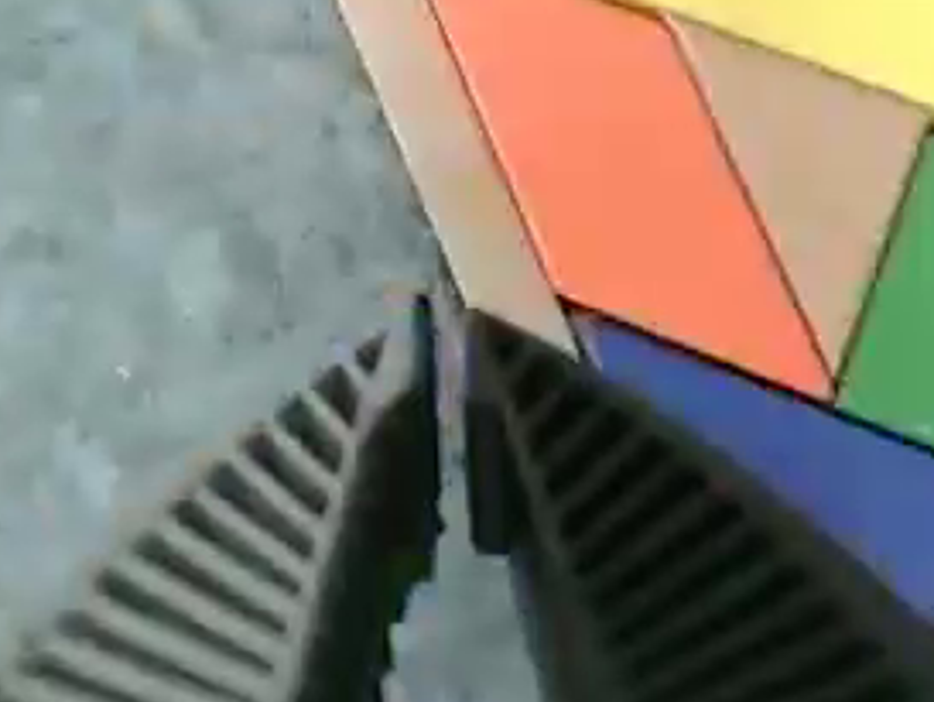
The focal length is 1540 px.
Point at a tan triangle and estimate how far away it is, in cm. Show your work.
Pixel: (819, 145)
Edge pixels: (750, 198), (924, 118)
Size in the image = √((924 - 750)² + (198 - 118)²) = 192 px
Actual size ≈ 2.3 cm
Distance = focal length · actual size / size in the image = 1540 · 2.3 / 192 = 18.4 cm
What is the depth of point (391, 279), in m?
0.190
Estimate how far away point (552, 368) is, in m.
0.119
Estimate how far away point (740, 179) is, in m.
0.183
